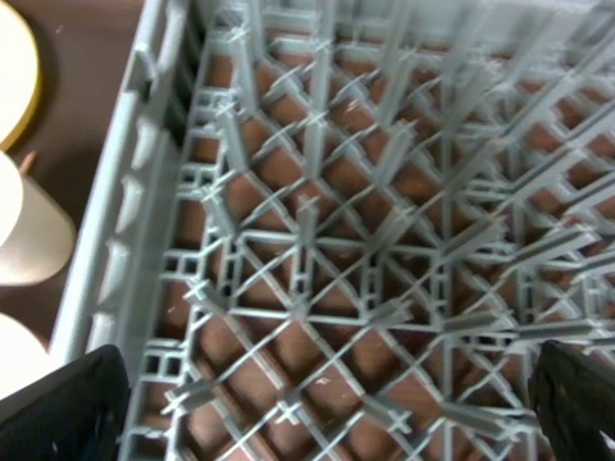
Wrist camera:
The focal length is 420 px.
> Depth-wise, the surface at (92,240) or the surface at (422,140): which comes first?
The surface at (92,240) sits closer.
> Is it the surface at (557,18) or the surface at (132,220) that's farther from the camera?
The surface at (557,18) is farther.
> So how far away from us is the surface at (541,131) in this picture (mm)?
Its depth is about 343 mm.
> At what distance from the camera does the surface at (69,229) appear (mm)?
Depth: 303 mm.
